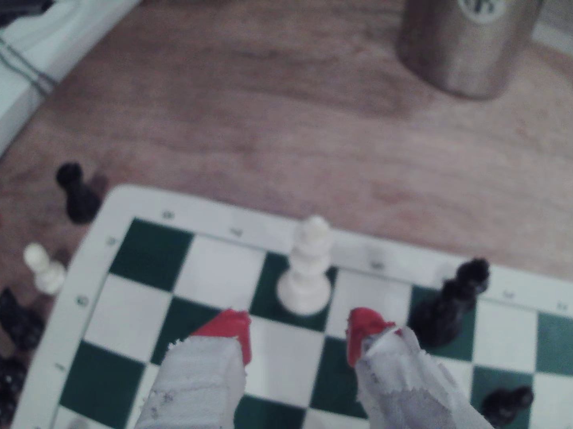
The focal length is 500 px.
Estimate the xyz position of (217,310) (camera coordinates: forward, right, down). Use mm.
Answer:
(227, -33, 45)

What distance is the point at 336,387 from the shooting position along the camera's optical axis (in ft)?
0.68

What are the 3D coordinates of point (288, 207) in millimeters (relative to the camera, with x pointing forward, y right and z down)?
(265, 1, -4)

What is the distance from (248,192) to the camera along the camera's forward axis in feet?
0.89

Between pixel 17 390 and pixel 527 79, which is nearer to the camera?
pixel 17 390

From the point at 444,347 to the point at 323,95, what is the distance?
0.19 meters

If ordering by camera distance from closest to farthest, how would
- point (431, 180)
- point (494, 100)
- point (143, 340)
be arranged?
point (143, 340)
point (431, 180)
point (494, 100)

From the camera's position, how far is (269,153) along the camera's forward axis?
0.29m

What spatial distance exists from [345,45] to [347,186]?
14.7 centimetres

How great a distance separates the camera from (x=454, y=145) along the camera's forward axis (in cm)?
30.3

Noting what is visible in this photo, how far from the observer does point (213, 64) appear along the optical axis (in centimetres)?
34.0

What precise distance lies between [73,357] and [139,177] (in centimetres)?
11.4

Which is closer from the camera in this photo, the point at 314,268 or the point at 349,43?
the point at 314,268

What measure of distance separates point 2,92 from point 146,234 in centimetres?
21.3

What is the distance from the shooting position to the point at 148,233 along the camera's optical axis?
0.25 metres

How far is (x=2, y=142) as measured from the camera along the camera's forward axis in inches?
12.50

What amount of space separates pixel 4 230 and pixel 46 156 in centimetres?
5.9

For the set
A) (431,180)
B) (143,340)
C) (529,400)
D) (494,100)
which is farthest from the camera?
(494,100)

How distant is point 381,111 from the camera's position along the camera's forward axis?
31.7 centimetres

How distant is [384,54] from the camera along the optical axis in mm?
361

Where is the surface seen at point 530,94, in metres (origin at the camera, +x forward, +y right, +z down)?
(0.350, 0.200, -0.101)

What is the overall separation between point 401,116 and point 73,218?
8.51 inches

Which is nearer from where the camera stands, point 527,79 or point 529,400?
point 529,400
